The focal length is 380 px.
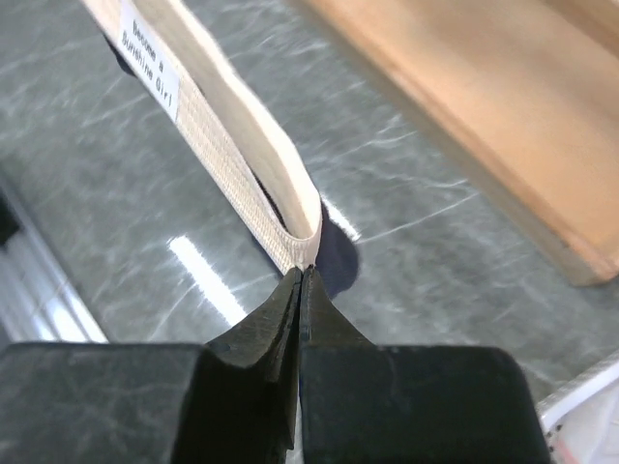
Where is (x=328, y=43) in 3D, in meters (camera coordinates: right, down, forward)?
(0.014, -0.237, 0.478)

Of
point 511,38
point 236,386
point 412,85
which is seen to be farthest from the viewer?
point 511,38

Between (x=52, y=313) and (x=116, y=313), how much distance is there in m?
0.082

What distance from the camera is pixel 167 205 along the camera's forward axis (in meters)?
0.461

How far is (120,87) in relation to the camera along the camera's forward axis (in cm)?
50.9

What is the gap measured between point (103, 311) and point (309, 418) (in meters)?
0.488

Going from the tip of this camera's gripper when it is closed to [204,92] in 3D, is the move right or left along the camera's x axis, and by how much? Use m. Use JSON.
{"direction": "left", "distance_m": 0.049}

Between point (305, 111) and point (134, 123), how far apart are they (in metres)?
0.226

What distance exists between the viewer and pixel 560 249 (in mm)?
356

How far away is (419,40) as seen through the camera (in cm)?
46.0

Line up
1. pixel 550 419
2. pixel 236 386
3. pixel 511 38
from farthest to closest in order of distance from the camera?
pixel 511 38
pixel 550 419
pixel 236 386

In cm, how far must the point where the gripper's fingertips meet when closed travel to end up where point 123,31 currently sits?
15.4

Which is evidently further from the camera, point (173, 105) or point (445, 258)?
point (445, 258)

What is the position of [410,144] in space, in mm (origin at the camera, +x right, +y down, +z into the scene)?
(108, -98, 437)

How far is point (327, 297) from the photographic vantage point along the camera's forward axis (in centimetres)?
11.2

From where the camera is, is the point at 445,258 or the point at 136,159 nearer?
the point at 445,258

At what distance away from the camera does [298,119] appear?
18.22 inches

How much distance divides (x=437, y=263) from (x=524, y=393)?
38.8 centimetres

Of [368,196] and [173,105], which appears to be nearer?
[173,105]

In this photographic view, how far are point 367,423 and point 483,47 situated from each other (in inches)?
20.22

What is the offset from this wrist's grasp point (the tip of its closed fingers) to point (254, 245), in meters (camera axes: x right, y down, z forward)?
(-0.066, -0.001, 0.288)

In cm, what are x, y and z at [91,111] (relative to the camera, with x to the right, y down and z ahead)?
(-30.4, -16.0, 50.7)

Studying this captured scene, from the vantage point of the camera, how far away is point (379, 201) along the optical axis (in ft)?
1.400

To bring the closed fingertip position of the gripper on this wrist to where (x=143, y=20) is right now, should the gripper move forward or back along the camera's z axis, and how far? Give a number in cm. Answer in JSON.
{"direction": "forward", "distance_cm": 3.2}

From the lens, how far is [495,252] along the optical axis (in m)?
0.398

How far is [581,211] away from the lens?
390mm

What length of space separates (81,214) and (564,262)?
0.550 metres
